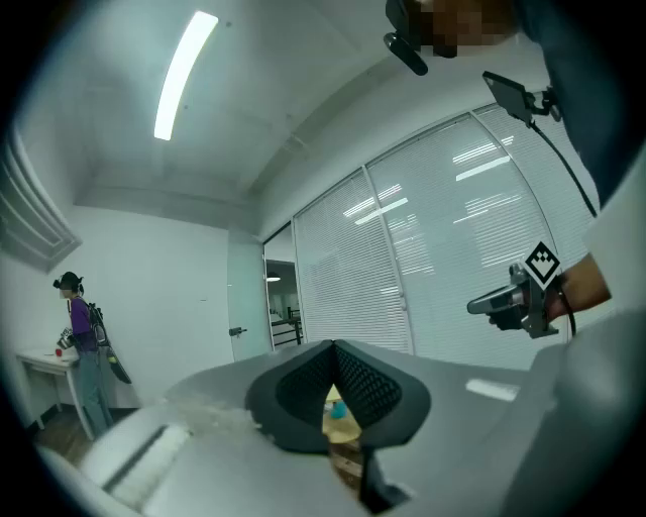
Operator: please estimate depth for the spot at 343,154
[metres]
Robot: About 1.399 m from the camera.
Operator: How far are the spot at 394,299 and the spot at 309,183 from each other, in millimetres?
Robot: approx 1560 mm
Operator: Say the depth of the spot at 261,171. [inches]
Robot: I'd say 82.9 in.
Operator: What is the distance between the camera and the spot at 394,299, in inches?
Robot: The depth is 40.6 in.
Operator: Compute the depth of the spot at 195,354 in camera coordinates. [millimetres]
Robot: Around 1368 mm.
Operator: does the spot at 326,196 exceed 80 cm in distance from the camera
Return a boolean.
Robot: True
